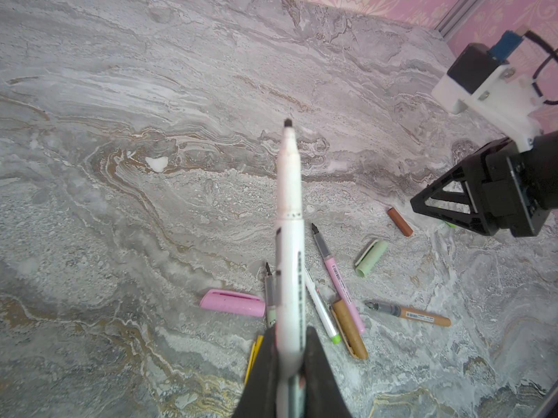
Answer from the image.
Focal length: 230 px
Tell me the distance between the camera and the white pen at pixel <288, 202>.

7.9 centimetres.

How far does the spot at <473, 286> lie from the point of view of this shot?

32.8 centimetres.

For the spot at <280, 173> and the spot at <329, 195>, which is farther from the camera?

The spot at <329, 195>.

What distance is the spot at <368, 241> from the camera at?

30.2 centimetres.

Ranking the spot at <489, 312> and the spot at <101, 114> by distance from the camera, which comes out farther?

The spot at <489, 312>.

From where this photo was taken, how far away is the spot at <381, 300>?

27.8 centimetres.

